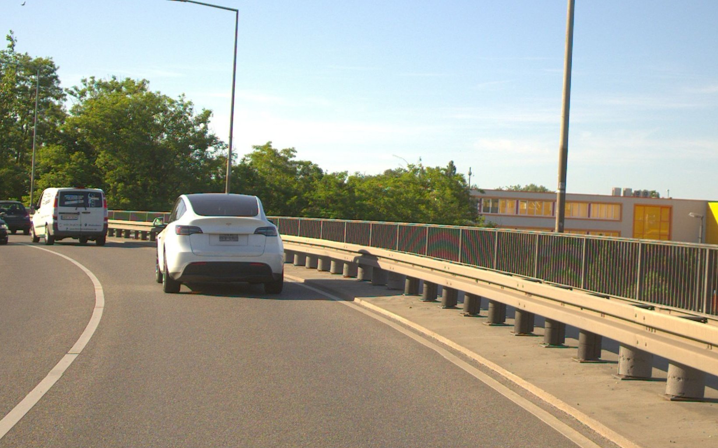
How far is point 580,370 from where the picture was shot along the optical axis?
13.0m

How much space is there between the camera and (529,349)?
14.8 metres

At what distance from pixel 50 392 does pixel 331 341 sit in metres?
5.08

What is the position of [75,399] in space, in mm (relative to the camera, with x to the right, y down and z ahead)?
(-2139, 1318, 11322)

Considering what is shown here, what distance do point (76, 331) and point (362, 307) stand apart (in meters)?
5.40

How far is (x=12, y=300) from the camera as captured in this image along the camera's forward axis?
71.3 feet

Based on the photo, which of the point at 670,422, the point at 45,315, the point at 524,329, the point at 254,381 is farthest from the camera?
the point at 45,315

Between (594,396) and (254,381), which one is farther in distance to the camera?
(254,381)

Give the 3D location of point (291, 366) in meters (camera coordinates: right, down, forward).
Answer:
(-0.62, 1.30, 13.79)

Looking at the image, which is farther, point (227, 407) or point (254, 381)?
point (254, 381)

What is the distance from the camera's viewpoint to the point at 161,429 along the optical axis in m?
10.0

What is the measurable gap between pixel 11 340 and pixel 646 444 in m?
8.56

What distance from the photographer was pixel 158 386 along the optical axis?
1223cm

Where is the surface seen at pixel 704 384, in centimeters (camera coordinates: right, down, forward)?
(250, 116, 1087)

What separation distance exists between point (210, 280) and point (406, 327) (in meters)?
5.87

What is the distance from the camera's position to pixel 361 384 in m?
12.5

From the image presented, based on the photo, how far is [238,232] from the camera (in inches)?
909

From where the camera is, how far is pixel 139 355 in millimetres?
14562

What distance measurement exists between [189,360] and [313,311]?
6502 millimetres

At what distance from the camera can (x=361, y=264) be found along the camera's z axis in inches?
1103

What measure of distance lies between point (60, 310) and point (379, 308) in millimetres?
4333

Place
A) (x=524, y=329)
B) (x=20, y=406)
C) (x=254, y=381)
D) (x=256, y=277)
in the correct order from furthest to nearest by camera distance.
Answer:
(x=256, y=277), (x=524, y=329), (x=254, y=381), (x=20, y=406)

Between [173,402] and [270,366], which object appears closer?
[173,402]
